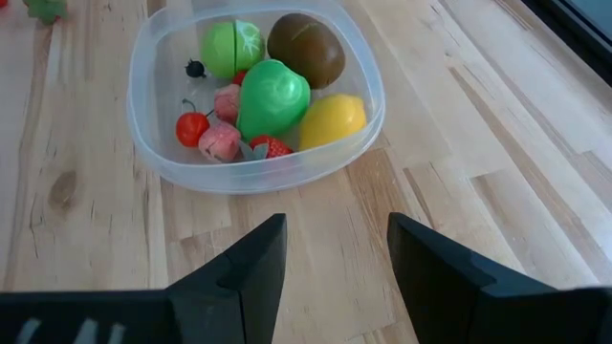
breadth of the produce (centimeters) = 4.8
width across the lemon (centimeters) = 3.3
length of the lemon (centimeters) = 4.8
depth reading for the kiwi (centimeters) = 22.9
